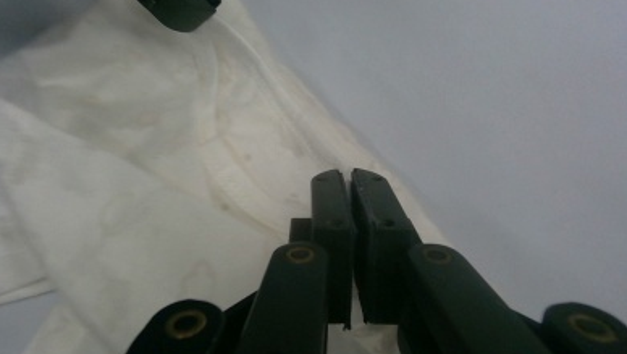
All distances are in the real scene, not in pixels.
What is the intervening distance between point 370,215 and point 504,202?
4.19 inches

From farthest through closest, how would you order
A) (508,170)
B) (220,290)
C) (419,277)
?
(508,170), (220,290), (419,277)

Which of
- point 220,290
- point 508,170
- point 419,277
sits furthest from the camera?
point 508,170

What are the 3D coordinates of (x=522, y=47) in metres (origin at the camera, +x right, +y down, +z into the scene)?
(0.110, -0.068, 0.184)

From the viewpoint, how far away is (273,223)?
0.452 ft

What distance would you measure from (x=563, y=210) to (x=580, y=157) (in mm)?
29

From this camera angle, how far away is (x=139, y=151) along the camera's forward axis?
0.474 feet

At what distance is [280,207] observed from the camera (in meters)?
0.14

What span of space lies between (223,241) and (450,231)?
0.327 feet

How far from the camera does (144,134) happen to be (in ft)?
0.50

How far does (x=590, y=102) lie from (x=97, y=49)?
0.26 metres

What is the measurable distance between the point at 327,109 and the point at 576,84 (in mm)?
126

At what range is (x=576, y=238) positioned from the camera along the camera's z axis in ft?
0.51

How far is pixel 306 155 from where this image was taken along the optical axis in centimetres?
16.4

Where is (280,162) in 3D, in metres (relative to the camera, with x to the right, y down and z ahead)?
(-0.015, -0.006, 0.158)

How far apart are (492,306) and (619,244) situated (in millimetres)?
143

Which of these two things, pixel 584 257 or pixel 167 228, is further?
pixel 584 257

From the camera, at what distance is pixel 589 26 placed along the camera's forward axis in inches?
7.27

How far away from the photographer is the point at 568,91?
0.18 meters

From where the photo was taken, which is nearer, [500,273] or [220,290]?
[220,290]

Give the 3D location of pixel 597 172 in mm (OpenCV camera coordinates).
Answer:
(133, -2, 163)

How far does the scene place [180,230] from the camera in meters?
0.12
